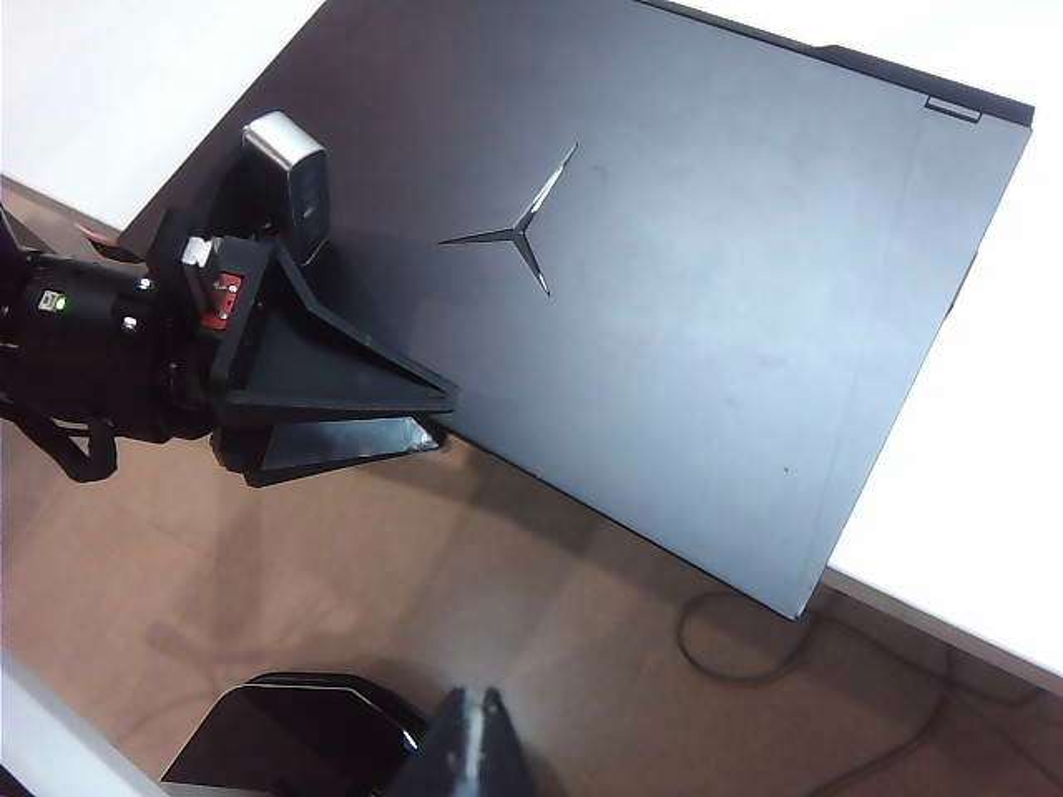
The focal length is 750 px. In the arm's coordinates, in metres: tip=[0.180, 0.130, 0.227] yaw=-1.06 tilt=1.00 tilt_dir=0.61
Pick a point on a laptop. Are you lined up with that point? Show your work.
Laptop: at (676, 236)
Going straight down, the gripper lands at: (650, 755)
Gap right in the image ≈ 0.037 m
Gap up in the image ≈ 0.206 m
Image right, in the arm's axes = (cos(yaw), sin(yaw)) = (cos(-1.06), sin(-1.06)) = (0.489, -0.872)
Image up, in the arm's axes = (-sin(yaw), cos(yaw)) = (0.872, 0.489)
Move = gap right · image right + gap up · image up = 0.037 · (0.489, -0.872) + 0.206 · (0.872, 0.489) = (0.198, 0.068) m
New position = tip + move = (0.180, 0.130) + (0.198, 0.068) = (0.378, 0.198) m
Length of the move = √(0.198² + 0.068²) = 0.209 m
Lined up (within 0.02 m)? 0.209 ≥ 0.02, so no
